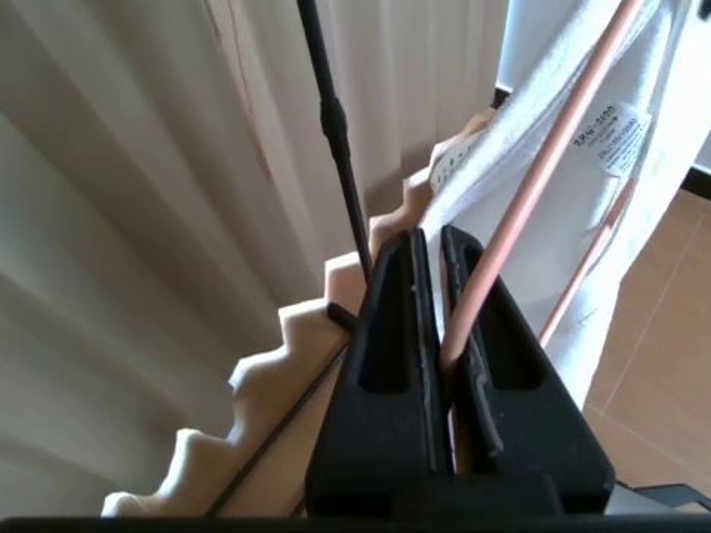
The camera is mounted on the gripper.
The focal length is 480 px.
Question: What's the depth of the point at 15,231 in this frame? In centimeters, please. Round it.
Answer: 62 centimeters

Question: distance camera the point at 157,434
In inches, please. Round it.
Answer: 44 inches

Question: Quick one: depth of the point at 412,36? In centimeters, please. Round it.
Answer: 104 centimeters

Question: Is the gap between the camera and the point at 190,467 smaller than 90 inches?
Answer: Yes

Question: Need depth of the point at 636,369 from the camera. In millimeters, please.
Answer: 1178 millimeters

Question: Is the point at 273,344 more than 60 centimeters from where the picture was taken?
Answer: Yes

